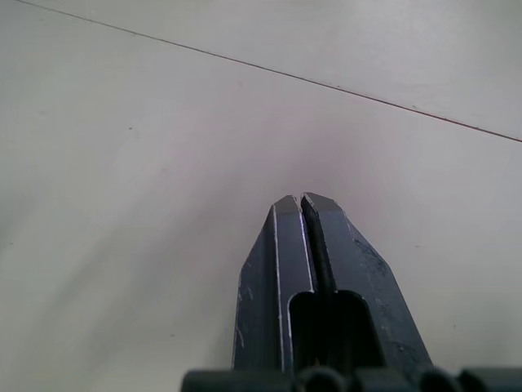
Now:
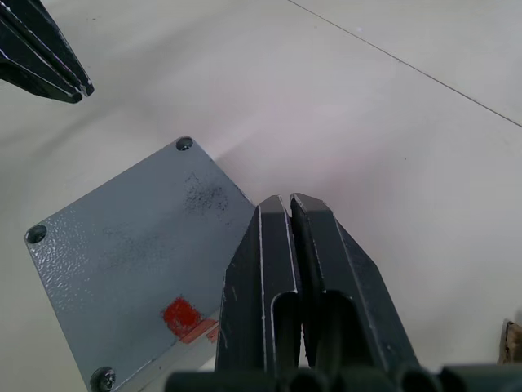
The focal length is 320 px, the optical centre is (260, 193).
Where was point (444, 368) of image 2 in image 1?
on the gripper
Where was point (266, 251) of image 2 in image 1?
on the gripper
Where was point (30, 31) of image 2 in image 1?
out of view
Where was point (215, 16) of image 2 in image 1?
out of view
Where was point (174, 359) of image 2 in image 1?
out of view
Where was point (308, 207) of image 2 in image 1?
on the gripper
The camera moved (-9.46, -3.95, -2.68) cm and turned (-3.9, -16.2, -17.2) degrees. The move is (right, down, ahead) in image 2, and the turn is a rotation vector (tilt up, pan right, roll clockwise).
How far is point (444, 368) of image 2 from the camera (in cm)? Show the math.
Match in image 1: it moves with the camera, so can't triangulate
Depth: about 4.9 cm
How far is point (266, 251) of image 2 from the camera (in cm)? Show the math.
Match in image 1: it moves with the camera, so can't triangulate
Depth: about 7.0 cm
